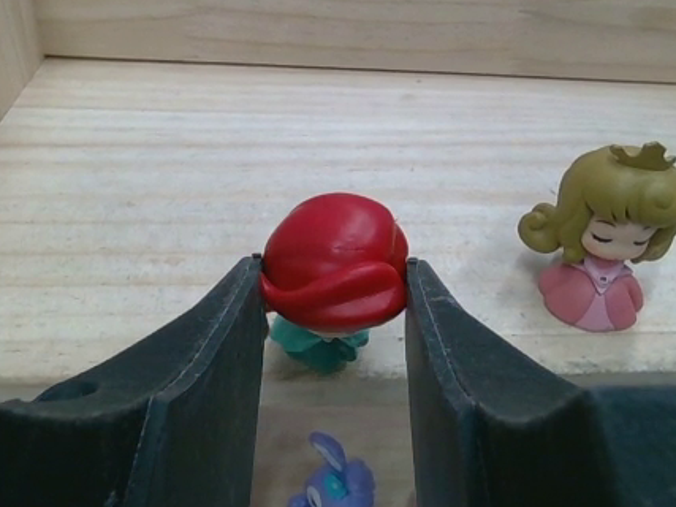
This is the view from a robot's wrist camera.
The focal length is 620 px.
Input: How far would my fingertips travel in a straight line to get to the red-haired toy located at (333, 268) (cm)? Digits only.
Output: 1.9
